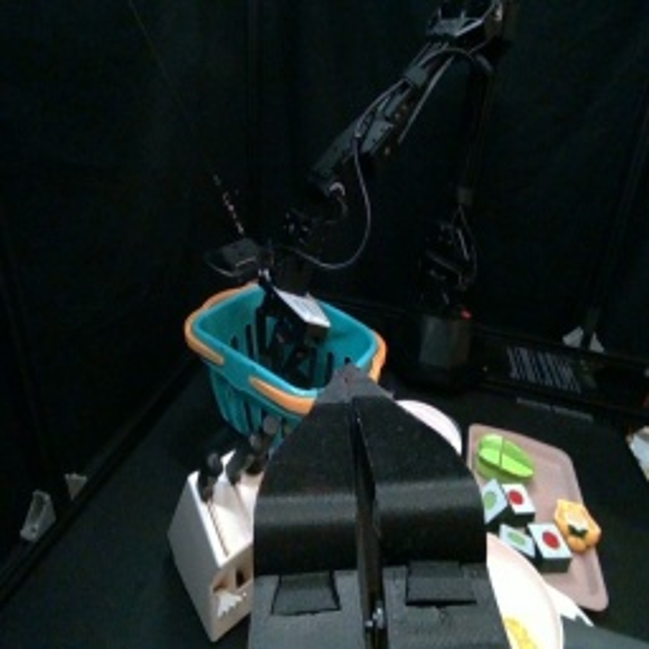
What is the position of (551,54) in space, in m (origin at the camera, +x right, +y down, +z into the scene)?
(0.470, -0.427, 0.819)

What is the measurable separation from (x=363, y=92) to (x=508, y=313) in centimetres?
54.0

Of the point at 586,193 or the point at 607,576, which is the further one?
the point at 586,193

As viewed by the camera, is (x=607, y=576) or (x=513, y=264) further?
(x=513, y=264)

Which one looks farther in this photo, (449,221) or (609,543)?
(449,221)

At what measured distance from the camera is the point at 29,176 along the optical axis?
0.417 metres

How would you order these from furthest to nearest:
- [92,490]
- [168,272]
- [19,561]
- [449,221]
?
[449,221] → [168,272] → [92,490] → [19,561]

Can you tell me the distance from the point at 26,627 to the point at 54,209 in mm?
335

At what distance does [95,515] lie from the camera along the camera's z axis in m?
0.503

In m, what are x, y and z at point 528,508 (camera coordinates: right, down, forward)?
(0.275, 0.184, 0.535)

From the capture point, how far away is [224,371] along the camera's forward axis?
0.557 m

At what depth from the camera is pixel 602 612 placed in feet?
1.507

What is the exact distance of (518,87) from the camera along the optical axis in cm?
84.8

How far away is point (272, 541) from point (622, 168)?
1055 millimetres

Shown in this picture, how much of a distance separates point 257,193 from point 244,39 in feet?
0.864

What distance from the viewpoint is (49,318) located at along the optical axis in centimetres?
45.7

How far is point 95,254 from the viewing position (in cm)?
51.7

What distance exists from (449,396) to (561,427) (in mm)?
198

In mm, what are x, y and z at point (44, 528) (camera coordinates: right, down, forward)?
(-330, 177, 461)

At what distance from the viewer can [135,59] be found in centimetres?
55.2

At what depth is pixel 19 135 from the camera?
401mm

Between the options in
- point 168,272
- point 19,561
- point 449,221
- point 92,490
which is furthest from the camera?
point 449,221

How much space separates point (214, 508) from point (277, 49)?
838mm
